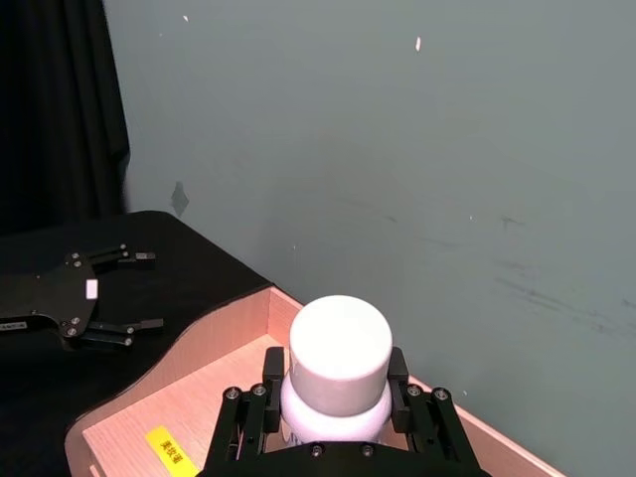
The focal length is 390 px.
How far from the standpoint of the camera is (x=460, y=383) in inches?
17.41

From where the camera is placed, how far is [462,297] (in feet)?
1.362

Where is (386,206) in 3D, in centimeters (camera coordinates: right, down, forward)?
(8.2, -3.8, 45.4)

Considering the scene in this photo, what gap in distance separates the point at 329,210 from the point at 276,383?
1.272ft

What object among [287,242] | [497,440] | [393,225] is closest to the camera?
[497,440]

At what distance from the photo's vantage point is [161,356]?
1.009 feet

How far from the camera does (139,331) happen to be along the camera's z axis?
0.331 metres

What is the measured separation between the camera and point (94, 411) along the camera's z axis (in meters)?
0.276

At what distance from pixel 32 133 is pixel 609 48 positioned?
1012 millimetres

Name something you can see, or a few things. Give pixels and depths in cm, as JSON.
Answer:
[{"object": "cap", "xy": [338, 349], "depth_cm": 12.6}]

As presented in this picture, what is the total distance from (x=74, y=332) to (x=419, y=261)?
0.340m

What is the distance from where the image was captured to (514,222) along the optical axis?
14.14 inches

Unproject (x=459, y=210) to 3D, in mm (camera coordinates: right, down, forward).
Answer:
(145, -29, 393)

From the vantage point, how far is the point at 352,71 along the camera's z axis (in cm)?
44.1

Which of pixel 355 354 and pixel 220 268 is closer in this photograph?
pixel 355 354

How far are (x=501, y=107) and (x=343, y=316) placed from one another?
29.3cm

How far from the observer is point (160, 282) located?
604 mm

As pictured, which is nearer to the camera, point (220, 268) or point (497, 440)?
point (497, 440)
